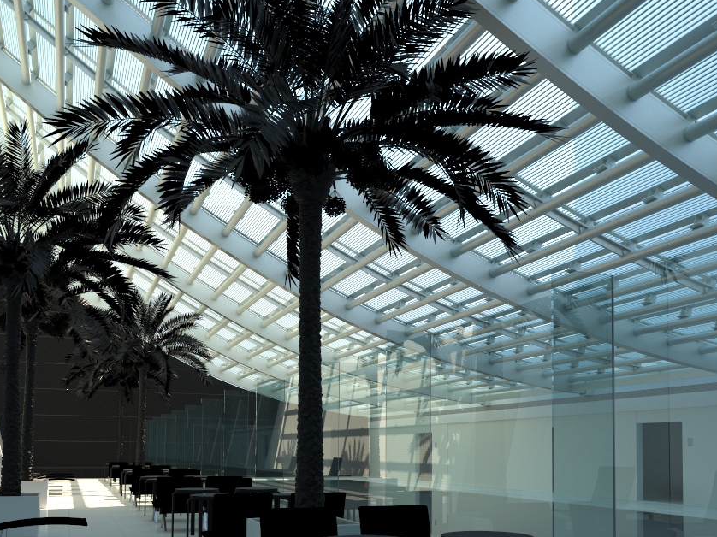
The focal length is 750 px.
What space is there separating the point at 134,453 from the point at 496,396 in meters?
32.3

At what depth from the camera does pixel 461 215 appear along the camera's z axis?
725 centimetres

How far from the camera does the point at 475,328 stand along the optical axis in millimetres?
7080

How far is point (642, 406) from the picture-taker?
4896 millimetres

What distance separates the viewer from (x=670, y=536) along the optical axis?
14.7 ft

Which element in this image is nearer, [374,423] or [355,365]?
[374,423]

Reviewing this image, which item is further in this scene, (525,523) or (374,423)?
(374,423)

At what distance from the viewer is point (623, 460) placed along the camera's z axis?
16.3 ft

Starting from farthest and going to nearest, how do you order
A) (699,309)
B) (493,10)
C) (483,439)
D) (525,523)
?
(493,10) → (483,439) → (525,523) → (699,309)

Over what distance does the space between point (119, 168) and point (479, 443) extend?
49.5 ft

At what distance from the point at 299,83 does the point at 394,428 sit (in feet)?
11.8

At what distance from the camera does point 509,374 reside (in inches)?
253

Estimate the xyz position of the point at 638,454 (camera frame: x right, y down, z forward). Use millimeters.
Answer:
(1879, 1229, 4854)

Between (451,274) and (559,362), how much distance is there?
34.1 feet

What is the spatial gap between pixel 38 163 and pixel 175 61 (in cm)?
1795

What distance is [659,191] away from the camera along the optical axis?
11.6 meters

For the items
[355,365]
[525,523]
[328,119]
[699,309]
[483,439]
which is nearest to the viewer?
[699,309]

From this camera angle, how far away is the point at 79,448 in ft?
113

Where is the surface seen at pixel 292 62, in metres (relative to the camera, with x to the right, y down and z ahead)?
(-0.64, -1.95, 7.76)

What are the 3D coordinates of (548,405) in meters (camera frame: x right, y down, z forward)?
(1.51, 1.08, 5.86)

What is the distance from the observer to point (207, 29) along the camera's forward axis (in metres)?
7.77

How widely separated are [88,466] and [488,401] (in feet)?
106

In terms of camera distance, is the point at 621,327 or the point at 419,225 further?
the point at 419,225
